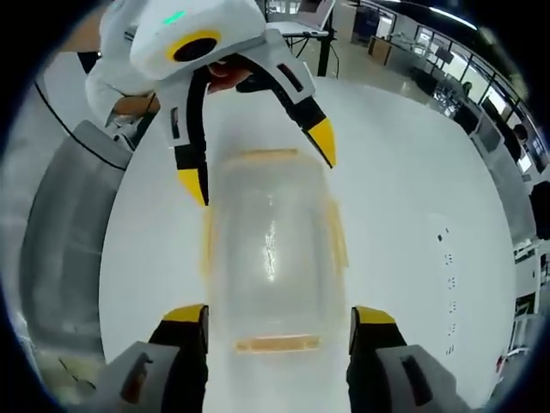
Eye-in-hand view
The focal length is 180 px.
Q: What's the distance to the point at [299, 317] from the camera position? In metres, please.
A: 0.179
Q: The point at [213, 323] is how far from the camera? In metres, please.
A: 0.175
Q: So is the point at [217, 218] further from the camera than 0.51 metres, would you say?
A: no
